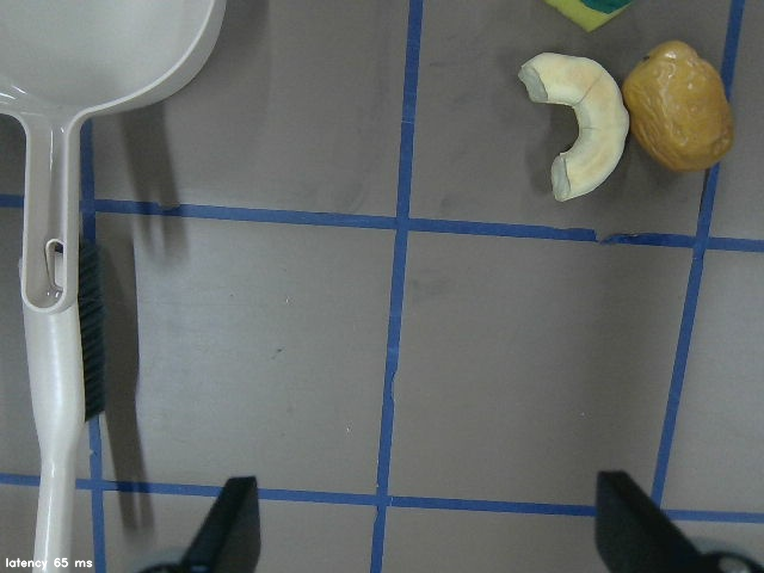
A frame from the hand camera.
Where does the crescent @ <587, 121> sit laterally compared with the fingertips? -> 0.133 m right
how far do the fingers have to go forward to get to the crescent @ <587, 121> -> Approximately 0.258 m
